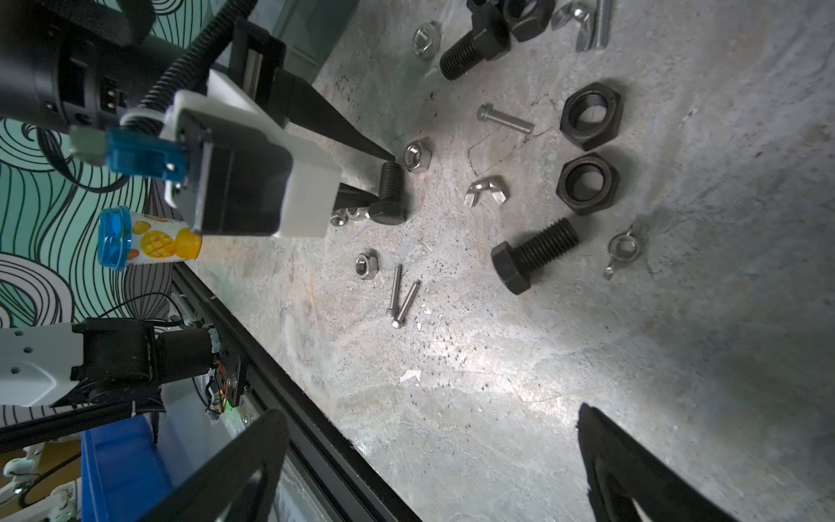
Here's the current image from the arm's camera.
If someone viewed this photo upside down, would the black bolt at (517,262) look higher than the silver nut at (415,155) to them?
yes
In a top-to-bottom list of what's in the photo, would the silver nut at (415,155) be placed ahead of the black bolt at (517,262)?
yes
